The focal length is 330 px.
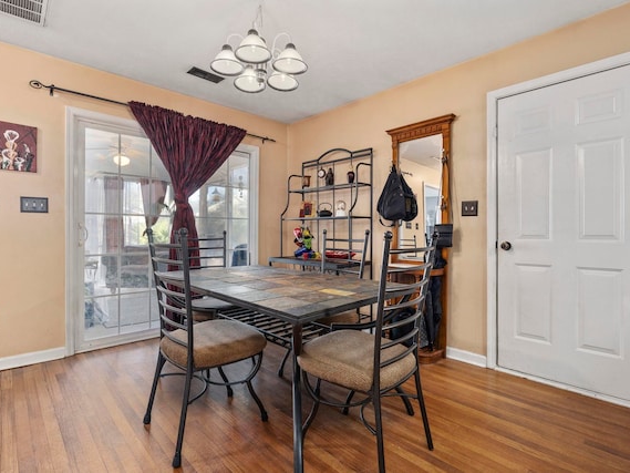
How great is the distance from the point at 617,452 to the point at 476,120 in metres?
2.27

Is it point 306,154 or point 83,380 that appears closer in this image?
point 83,380

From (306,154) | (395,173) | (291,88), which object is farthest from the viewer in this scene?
(306,154)

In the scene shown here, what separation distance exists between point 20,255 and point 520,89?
4031 mm

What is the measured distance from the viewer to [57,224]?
2734 mm

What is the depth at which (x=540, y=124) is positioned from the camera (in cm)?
239

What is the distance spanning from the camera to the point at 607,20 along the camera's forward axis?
214 centimetres

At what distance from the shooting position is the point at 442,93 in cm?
291

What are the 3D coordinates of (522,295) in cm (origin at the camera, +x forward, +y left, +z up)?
(248, -154, -44)

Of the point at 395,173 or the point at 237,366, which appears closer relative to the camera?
the point at 237,366

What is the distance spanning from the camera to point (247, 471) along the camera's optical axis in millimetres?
1445

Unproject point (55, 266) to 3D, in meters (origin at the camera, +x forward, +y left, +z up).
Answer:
(2.74, 2.16, -0.25)

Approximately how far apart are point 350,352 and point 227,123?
3131mm

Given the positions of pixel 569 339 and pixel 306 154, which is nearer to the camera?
pixel 569 339

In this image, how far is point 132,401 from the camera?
202 cm

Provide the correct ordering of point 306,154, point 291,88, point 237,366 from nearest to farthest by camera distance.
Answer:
point 291,88, point 237,366, point 306,154

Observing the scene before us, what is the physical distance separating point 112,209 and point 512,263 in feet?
11.3

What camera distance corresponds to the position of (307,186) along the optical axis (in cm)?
416

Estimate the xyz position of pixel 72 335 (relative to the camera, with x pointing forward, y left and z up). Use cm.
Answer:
(280, 207, -84)

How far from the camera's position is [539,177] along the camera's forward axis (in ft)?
7.86

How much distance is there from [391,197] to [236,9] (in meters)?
1.92

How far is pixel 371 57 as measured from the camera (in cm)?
268

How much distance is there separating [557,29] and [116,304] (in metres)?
4.18
